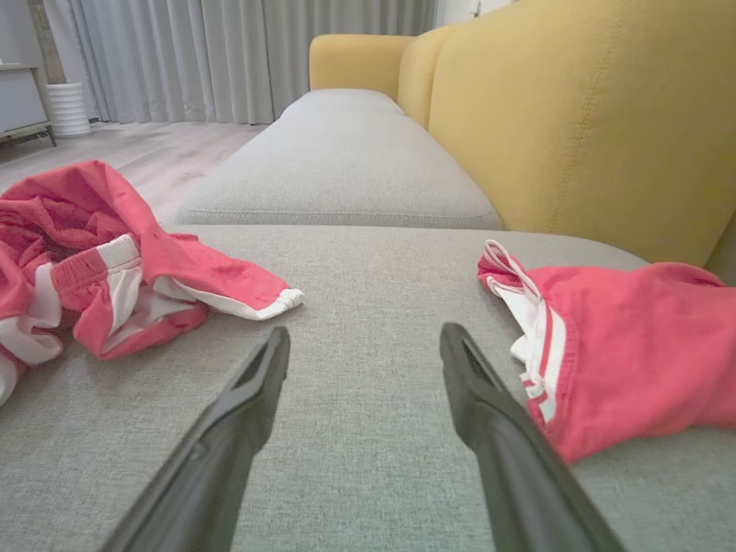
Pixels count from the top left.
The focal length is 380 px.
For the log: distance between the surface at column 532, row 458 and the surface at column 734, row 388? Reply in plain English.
A string stretched from the surface at column 532, row 458 to the surface at column 734, row 388 would measure 222 millimeters.
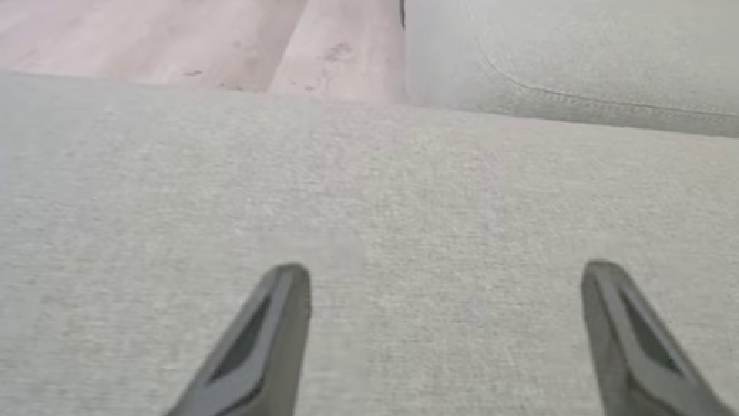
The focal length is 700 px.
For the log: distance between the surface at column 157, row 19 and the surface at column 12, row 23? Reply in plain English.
A string stretched from the surface at column 157, row 19 to the surface at column 12, row 23 would measure 296 millimeters.
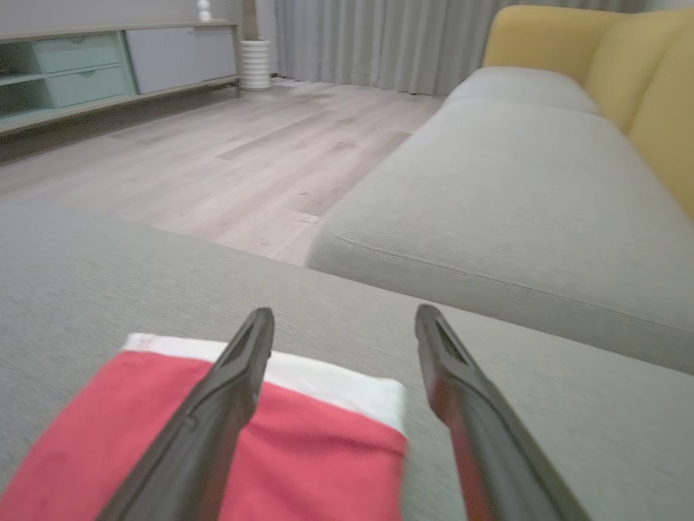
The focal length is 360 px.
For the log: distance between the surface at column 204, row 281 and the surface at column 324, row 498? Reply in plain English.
A string stretched from the surface at column 204, row 281 to the surface at column 324, row 498 would measure 239 millimeters.
